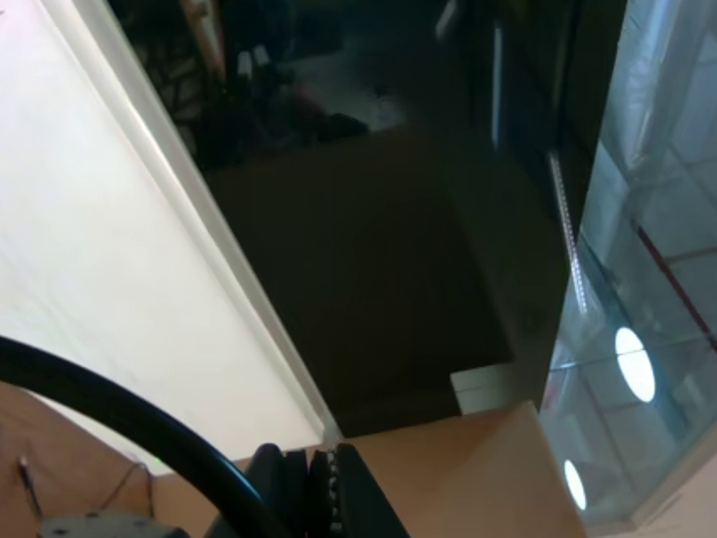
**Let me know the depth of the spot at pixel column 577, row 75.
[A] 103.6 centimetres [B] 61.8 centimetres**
[B]

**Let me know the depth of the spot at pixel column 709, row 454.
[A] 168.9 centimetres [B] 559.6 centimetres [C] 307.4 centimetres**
[A]

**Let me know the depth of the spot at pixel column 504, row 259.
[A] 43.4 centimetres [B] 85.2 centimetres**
[B]

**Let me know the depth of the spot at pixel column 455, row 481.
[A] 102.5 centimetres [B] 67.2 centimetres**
[A]

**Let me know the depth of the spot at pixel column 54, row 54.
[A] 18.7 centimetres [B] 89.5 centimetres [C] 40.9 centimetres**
[C]

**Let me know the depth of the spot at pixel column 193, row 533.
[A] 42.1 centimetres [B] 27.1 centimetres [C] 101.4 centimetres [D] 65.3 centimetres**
[C]

